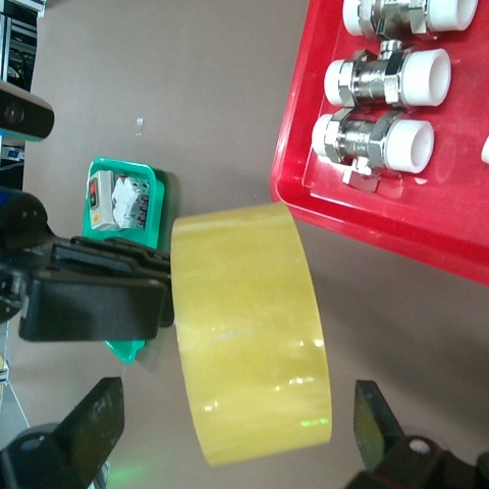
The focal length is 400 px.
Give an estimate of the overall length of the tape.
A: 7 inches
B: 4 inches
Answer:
B
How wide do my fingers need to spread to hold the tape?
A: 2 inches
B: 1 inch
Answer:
A
